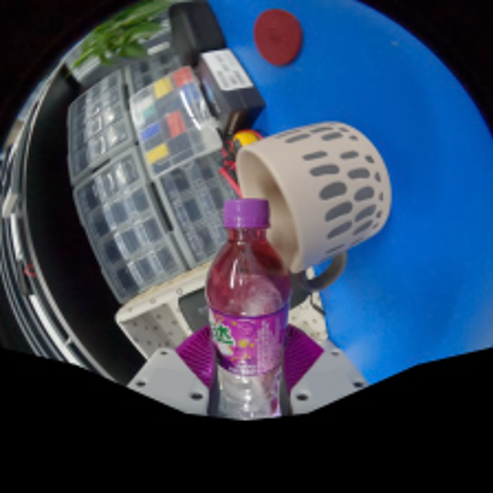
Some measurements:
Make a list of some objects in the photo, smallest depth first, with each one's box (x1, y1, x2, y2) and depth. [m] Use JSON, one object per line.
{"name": "beige mug", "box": [235, 121, 392, 293], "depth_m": 0.088}
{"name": "clear plastic organizer box", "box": [130, 66, 222, 180], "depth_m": 0.249}
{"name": "clear plastic organizer box", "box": [75, 147, 187, 304], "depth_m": 0.325}
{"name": "clear plastic organizer box", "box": [154, 152, 238, 266], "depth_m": 0.336}

